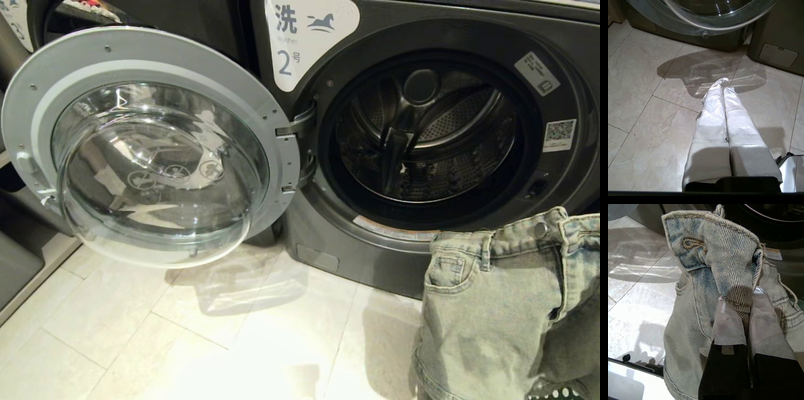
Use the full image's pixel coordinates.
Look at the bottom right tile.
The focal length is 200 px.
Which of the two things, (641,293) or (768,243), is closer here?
(768,243)

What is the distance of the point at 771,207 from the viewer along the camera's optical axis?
2.277 ft

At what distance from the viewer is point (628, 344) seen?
891 mm

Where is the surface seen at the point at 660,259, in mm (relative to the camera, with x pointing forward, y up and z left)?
(996, 209, 218)

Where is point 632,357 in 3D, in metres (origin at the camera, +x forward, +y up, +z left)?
(0.871, -0.233, 0.304)

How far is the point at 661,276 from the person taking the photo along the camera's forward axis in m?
0.968

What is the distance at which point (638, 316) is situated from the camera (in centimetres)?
92.4

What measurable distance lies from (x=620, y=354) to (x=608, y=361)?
0.903ft

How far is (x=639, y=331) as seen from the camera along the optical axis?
2.963 feet

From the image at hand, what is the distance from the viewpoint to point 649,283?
96.4 cm

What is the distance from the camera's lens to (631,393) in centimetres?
58.8

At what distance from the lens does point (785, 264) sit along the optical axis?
21.16 inches

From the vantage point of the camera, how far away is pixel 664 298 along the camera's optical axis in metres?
0.935

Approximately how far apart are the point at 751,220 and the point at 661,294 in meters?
0.535

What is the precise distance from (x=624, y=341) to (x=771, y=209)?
0.800 m

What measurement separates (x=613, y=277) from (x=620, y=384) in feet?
1.850

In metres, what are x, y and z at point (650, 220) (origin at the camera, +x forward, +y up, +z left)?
(0.969, 0.386, 0.259)

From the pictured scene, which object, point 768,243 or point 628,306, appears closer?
point 768,243

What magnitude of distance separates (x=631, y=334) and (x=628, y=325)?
0.045 metres

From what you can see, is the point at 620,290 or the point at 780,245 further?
the point at 620,290

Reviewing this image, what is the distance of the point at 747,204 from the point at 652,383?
60.4cm
